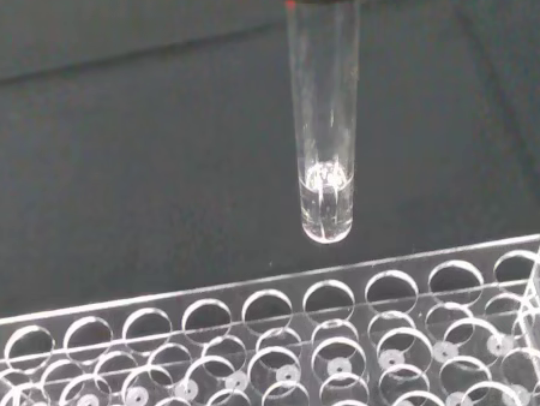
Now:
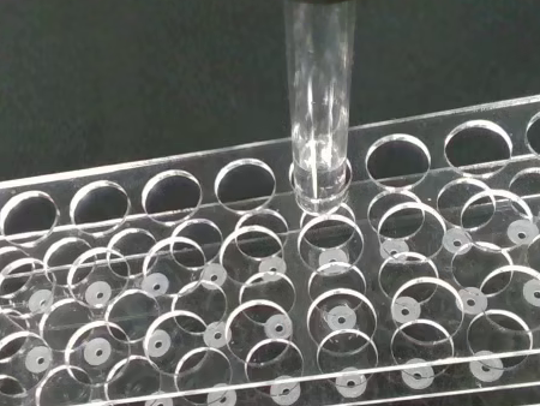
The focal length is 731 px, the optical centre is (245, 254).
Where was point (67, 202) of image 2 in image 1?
[120, 325]
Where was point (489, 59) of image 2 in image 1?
[467, 193]
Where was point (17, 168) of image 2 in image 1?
[65, 286]
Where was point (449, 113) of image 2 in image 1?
[431, 254]
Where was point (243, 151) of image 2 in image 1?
[264, 284]
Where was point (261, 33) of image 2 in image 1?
[273, 168]
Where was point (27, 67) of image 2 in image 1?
[72, 198]
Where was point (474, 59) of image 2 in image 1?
[455, 193]
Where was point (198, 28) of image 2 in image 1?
[220, 164]
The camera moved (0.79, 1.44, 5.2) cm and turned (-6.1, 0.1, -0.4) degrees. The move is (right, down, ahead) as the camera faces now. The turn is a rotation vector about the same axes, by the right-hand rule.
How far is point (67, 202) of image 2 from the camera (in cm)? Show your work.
In image 1: (120, 325)
Lens distortion: small
With the camera's turn undone = (120, 325) rotated by (6.1, -0.1, 0.4) degrees = (119, 246)
Parallax in x = 119 - 67 = 52 px
Pixels from centre = 119 - 245 = -126 px
Depth = (focal length · move right - pixels from centre · move ahead) / parallax = (731 · 0.79 - (-126) · 5.2) / 52 = (577.49 - (-655.2)) / 52 = 1232.69 / 52 = 23.7 cm
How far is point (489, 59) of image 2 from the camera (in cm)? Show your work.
In image 1: (467, 193)
Lens distortion: small
With the camera's turn undone = (467, 193) rotated by (6.1, -0.1, 0.4) degrees = (470, 115)
Parallax in y = 115 - 59 = 56 px
Pixels from centre = 115 - 254 = -139 px
Depth = (focal length · move down - pixels from centre · move ahead) / parallax = (731 · 1.44 - (-139) · 5.2) / 56 = (1052.64 - (-722.8)) / 56 = 1775.44 / 56 = 31.7 cm
